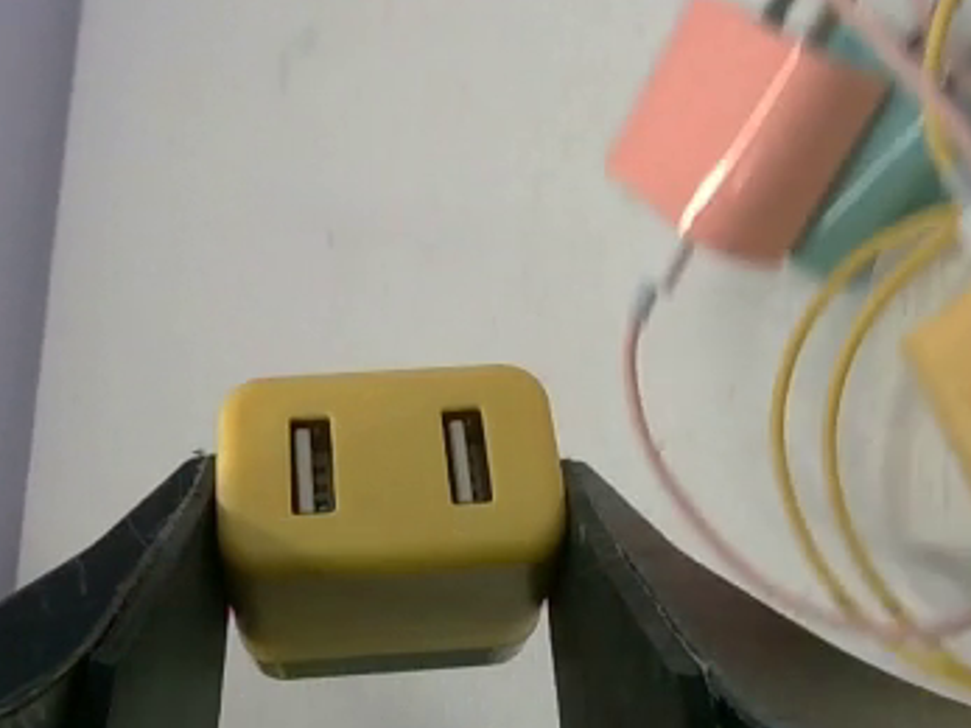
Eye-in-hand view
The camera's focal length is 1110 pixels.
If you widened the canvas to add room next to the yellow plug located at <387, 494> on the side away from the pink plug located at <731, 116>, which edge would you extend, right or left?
Left
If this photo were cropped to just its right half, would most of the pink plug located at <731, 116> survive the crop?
Yes
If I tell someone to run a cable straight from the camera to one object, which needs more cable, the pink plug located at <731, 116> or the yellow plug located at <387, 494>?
The pink plug
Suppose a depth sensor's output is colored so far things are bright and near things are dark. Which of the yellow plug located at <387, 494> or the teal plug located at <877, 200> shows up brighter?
The teal plug
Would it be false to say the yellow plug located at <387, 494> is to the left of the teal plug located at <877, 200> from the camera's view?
No
